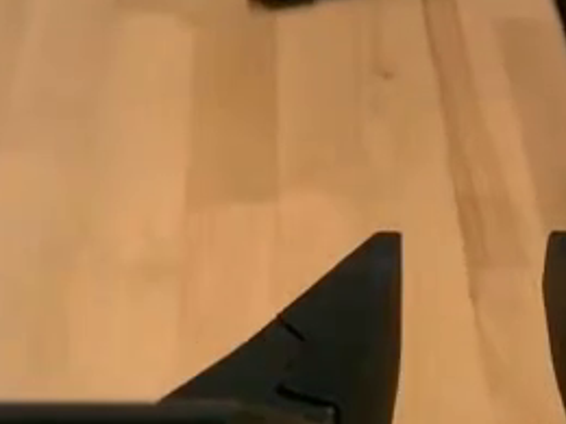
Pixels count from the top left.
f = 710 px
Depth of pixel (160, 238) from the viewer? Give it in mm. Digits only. 364
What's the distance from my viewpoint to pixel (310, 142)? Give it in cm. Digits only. 39.4
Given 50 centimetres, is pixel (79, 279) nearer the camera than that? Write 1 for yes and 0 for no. 1
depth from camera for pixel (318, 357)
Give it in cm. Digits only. 6.8
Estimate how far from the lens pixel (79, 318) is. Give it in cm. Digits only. 34.5
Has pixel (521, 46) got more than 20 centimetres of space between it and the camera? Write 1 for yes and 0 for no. 1
